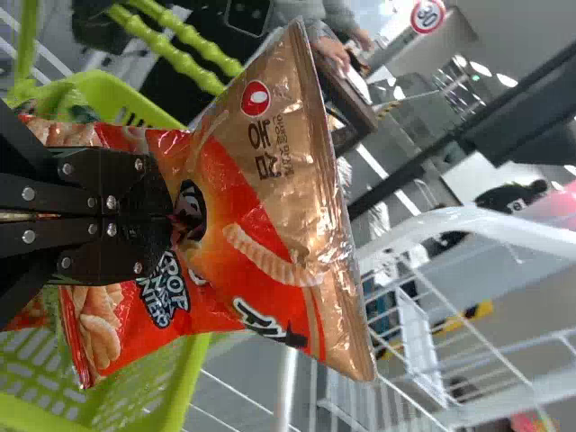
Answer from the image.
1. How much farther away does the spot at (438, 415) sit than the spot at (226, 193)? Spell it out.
twenty-four centimetres
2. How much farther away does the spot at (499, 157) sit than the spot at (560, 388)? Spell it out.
one hundred fifteen centimetres
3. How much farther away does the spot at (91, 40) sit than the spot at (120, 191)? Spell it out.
ten centimetres
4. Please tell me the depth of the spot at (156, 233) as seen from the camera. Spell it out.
sixteen centimetres
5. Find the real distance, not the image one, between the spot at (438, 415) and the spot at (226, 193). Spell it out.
thirty-nine centimetres
